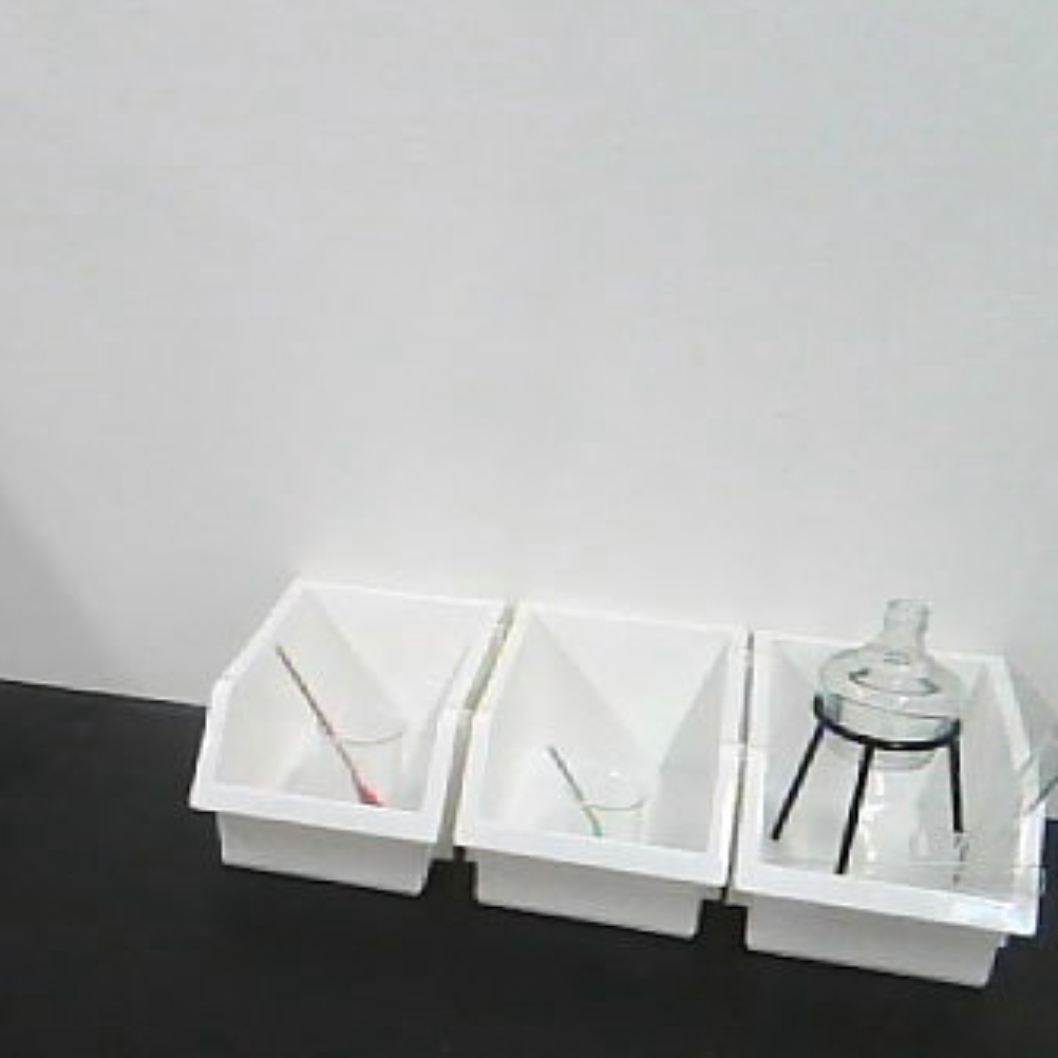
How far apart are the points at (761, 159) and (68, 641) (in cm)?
61.6
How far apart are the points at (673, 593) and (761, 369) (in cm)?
16.0
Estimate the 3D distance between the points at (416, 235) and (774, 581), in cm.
33.3
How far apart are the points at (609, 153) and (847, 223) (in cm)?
15.2
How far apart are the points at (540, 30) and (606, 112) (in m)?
0.07
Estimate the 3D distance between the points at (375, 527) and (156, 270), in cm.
23.7
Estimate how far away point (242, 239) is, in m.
1.07
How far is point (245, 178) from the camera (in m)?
1.05
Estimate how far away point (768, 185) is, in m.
0.96
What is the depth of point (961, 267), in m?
0.94
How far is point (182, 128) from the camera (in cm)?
105.3
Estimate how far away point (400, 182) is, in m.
1.02
